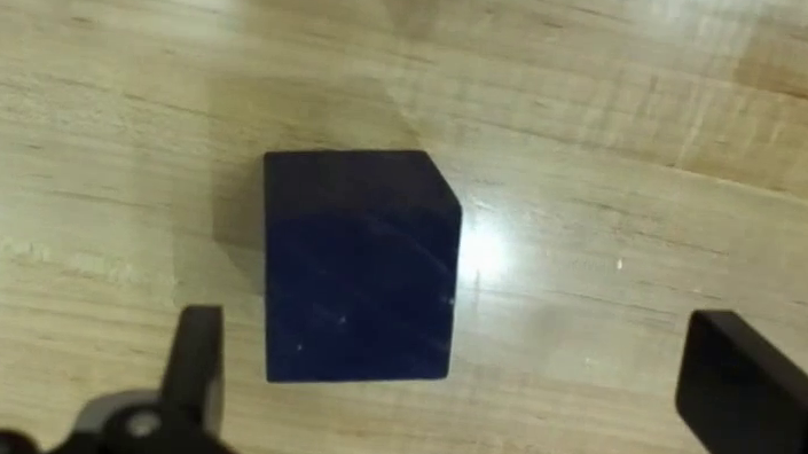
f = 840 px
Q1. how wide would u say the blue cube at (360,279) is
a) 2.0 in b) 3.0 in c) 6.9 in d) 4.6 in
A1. a

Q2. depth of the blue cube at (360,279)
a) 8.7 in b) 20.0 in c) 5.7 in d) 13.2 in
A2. a

